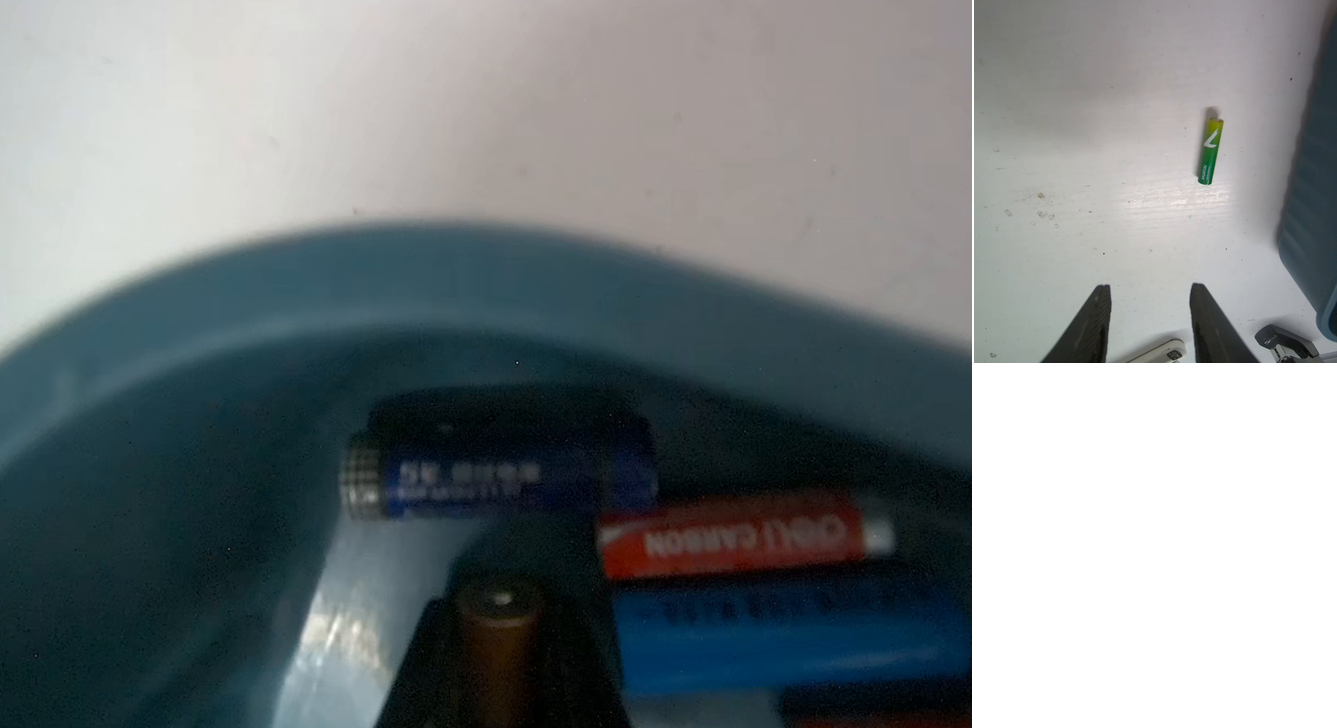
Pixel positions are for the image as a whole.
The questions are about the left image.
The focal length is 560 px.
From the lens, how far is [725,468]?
0.290 feet

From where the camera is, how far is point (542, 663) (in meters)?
0.088

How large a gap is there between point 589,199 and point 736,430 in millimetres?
40

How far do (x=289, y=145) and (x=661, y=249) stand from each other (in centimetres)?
6.2

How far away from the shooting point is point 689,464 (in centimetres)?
8.9

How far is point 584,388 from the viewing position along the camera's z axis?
88 millimetres

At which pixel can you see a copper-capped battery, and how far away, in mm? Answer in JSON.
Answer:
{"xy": [498, 644], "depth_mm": 84}

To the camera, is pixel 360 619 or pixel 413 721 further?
pixel 360 619

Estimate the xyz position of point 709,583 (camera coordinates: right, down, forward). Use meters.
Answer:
(0.033, 0.030, 0.086)

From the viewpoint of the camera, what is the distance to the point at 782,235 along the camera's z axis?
85mm

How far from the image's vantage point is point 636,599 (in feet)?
0.280

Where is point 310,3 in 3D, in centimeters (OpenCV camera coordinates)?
(-2.8, -5.4, 8.6)

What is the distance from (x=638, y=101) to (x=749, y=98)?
1.7cm

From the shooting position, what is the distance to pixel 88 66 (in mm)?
91

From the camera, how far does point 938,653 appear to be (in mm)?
81

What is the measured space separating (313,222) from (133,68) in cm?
3.9
